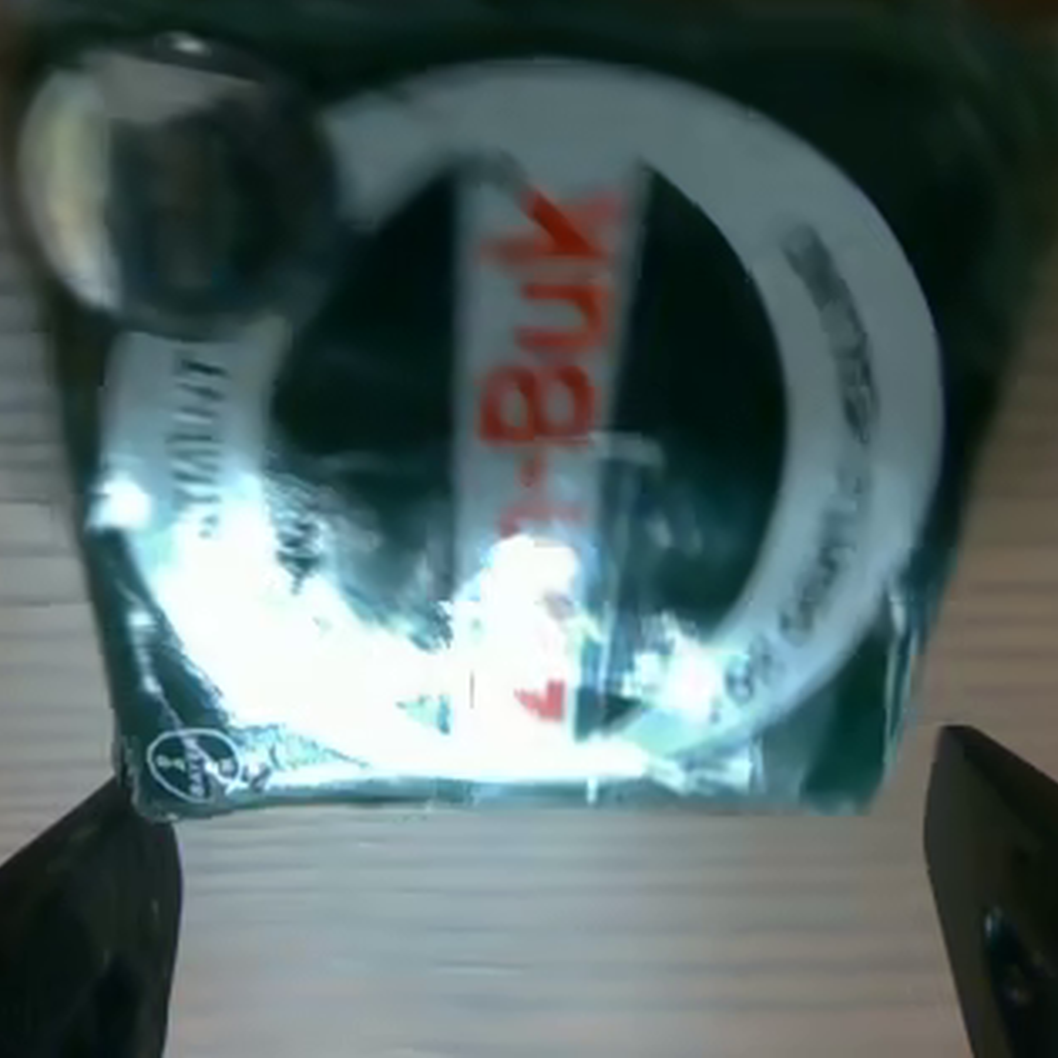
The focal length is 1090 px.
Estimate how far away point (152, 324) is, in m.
0.068
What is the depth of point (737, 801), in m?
0.082
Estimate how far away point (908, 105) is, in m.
0.067
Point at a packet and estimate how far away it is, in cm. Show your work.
Location: (539, 256)
Edges: (57, 377), (1004, 363)
Span in pixels = √((1004 - 57)² + (377 - 363)²) = 947 px
True span ≈ 6.3 cm
Distance = focal length × true span / span in pixels = 1090 × 6.3 / 947 = 7.3 cm
